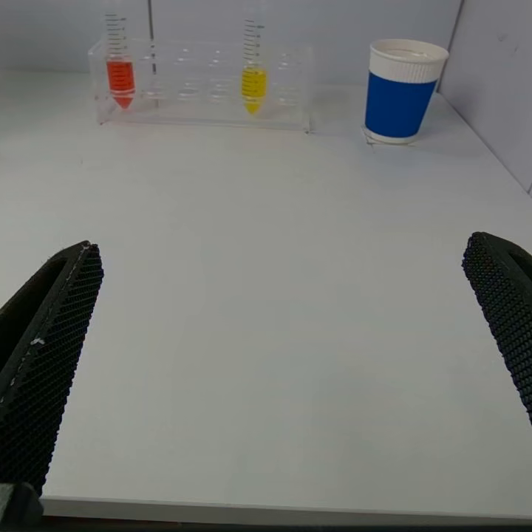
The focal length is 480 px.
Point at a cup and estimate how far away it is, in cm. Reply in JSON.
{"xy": [408, 61], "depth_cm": 45.4}
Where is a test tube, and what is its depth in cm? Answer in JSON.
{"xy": [119, 28], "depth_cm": 61.6}
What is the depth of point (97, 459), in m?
0.223
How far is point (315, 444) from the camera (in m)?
0.234
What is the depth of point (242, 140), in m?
0.509
